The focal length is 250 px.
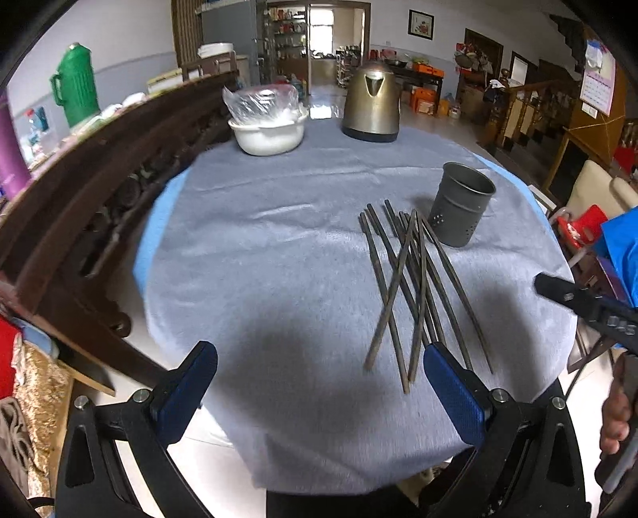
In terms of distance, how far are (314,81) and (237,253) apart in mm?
4999

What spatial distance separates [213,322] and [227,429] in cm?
11.4

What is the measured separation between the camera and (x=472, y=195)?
244 millimetres

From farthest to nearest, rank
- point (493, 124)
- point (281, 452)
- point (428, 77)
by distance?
point (428, 77) > point (493, 124) > point (281, 452)

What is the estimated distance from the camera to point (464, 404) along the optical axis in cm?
6.6

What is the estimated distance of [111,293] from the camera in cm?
30.1

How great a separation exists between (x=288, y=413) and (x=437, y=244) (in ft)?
0.916

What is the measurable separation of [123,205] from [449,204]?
1.702 ft

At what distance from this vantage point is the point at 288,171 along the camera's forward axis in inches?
17.20

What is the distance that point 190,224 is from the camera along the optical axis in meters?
0.341

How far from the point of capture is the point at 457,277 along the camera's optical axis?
0.274m

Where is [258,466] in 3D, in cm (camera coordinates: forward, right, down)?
(17.2, -5.5, 17.9)

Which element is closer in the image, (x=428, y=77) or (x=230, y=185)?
(x=230, y=185)

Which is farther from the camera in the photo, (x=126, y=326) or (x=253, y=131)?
(x=253, y=131)

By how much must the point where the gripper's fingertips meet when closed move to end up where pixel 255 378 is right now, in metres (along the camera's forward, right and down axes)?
(0.078, -0.059, 0.063)

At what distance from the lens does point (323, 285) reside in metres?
0.274

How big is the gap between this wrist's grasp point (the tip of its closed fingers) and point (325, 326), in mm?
114

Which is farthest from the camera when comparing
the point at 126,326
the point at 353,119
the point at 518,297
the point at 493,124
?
the point at 493,124

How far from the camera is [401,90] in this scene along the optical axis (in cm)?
317.4

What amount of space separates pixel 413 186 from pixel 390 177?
1.91 inches

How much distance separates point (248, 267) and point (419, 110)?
13.900ft

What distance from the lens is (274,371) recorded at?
213 mm

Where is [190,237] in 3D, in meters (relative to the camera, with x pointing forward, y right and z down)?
(0.324, -0.189, -0.054)

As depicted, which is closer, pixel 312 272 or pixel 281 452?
pixel 281 452

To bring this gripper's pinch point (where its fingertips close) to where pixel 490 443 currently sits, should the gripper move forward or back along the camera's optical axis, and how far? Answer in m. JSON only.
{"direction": "back", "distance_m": 0.087}

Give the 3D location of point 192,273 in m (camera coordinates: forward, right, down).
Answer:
(0.283, -0.160, -0.001)

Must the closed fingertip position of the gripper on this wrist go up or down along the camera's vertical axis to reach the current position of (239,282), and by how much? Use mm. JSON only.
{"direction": "up", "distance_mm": 24}
